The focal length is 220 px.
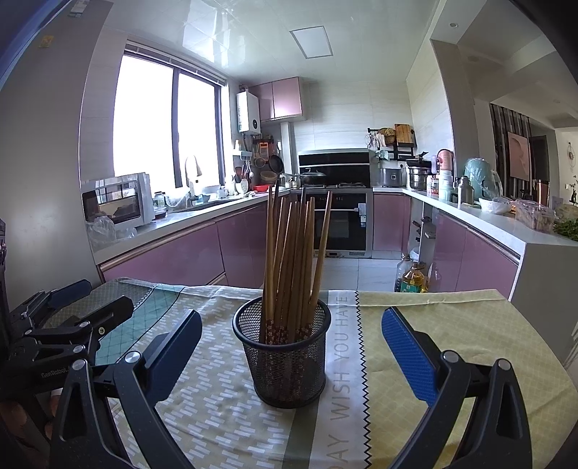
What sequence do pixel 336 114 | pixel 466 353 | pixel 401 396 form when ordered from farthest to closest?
pixel 336 114 > pixel 466 353 > pixel 401 396

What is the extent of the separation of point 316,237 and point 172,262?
6.122ft

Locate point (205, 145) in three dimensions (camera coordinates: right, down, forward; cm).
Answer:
(-90.1, -110.9, 203.9)

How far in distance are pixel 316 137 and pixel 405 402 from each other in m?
2.979

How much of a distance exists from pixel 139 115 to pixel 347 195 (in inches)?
83.20

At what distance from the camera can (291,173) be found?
9.227ft

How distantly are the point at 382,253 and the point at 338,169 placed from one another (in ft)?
3.714

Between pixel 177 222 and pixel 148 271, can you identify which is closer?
pixel 148 271

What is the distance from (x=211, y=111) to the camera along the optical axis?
79.71 inches

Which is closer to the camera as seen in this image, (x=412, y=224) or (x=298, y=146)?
(x=412, y=224)

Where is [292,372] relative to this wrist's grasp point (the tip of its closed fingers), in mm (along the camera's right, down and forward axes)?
(0, 69, 42)

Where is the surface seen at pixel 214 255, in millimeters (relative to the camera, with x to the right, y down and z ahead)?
(-427, 34, 1196)

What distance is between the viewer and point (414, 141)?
2.226 m

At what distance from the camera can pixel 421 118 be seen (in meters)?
1.834

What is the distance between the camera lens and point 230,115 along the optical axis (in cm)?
213.0

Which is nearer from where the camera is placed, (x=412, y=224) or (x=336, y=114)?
(x=412, y=224)

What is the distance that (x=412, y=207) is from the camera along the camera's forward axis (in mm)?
1810

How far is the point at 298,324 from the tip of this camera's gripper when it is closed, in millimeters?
89

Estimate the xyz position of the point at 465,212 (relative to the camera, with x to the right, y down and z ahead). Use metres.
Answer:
(0.731, -0.157, 0.704)

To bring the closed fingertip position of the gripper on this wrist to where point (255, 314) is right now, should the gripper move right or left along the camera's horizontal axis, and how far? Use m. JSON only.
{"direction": "left", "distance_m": 0.038}

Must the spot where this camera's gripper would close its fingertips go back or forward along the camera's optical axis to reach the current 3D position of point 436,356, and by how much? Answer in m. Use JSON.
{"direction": "back", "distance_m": 0.067}

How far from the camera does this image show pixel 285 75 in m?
2.112

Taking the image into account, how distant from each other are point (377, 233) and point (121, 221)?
2293mm

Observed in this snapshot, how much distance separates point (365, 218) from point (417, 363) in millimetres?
2356

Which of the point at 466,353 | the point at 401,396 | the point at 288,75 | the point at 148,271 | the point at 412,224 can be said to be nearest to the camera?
the point at 401,396

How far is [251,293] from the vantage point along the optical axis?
1.306 feet

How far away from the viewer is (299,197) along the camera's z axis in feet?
7.917
